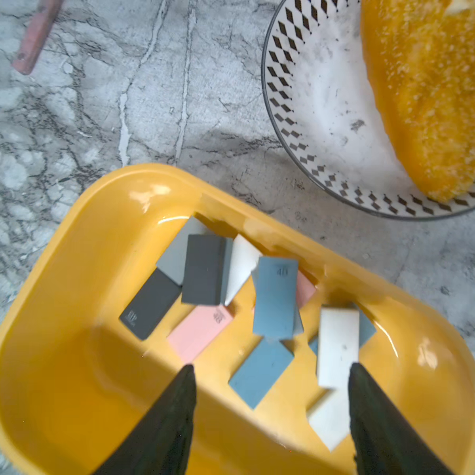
Operator: Distance check: which is farther from the gripper's fingertips, the blue eraser near <252, 381> or the black eraser near <154, 299>?
Robot: the black eraser
Operator: To get to the blue eraser near <252, 381> in this view, which way must the white eraser near <339, 320> slide, left or right?
Robot: left
Operator: Does a 20 cm forward stroke of the gripper carry the fingertips past the white eraser near <339, 320>?
Robot: yep
